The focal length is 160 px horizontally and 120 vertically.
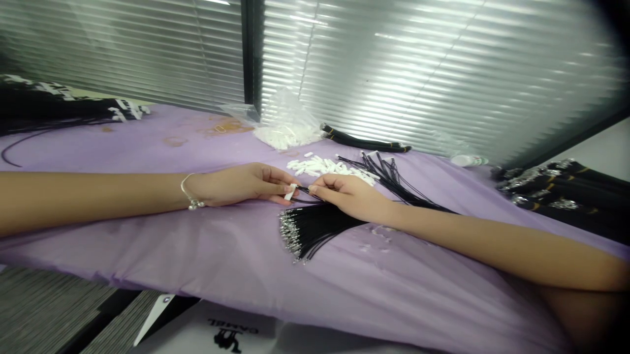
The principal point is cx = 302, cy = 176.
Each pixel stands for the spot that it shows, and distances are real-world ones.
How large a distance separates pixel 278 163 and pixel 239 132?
235mm

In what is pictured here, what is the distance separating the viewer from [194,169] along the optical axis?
0.841 feet

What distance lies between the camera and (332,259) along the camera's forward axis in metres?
0.162

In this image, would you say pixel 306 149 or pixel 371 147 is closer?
pixel 306 149

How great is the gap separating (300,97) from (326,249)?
60.9 cm

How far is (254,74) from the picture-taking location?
0.496 m

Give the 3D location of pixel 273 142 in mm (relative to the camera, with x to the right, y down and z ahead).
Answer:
(-76, -119, 407)

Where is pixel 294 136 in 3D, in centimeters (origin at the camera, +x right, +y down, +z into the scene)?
(-2.3, -15.3, 44.7)

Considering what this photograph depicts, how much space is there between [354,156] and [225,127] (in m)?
0.408

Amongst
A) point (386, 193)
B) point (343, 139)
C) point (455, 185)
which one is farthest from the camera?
point (343, 139)

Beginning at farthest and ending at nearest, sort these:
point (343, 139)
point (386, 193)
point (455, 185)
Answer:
point (343, 139) > point (455, 185) > point (386, 193)

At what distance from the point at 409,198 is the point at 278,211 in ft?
0.797

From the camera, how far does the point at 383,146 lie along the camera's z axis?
550 millimetres

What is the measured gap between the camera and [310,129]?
0.513 metres

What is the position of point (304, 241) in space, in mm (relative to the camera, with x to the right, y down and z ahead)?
(2, 97, 174)

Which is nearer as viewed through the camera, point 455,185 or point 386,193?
point 386,193

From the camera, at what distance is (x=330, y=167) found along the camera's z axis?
34.2 centimetres

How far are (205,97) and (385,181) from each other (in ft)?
2.406

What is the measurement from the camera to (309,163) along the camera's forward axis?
0.338 meters

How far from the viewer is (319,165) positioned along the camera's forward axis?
1.112 ft

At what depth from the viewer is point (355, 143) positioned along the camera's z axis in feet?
1.750

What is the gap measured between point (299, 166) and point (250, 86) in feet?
1.471

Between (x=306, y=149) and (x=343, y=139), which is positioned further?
(x=343, y=139)
